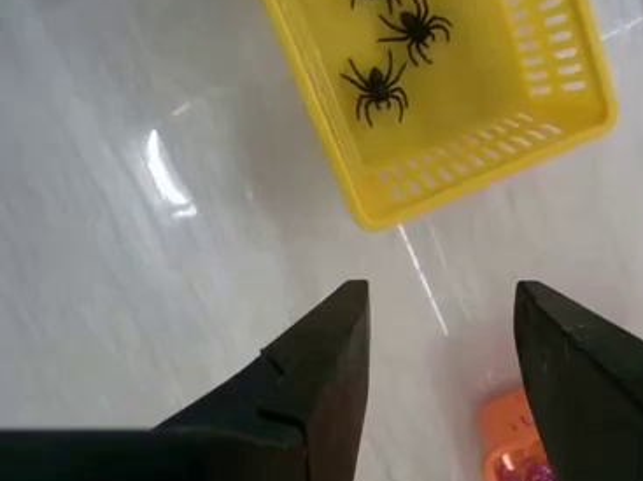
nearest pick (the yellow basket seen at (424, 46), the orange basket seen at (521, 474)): the yellow basket
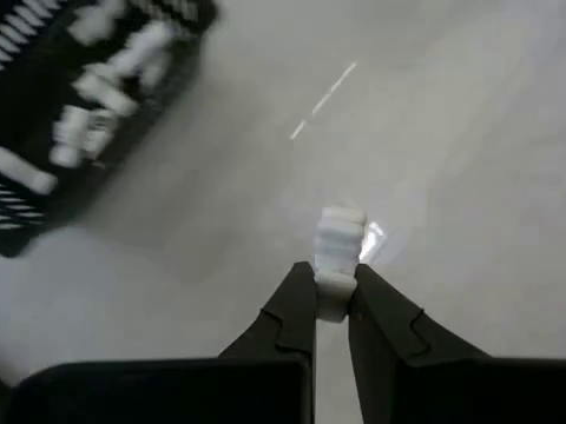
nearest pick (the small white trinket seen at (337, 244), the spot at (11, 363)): the small white trinket seen at (337, 244)
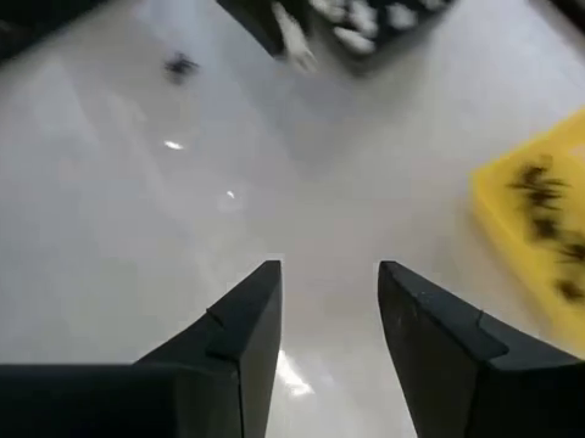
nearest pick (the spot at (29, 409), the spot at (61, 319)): the spot at (29, 409)
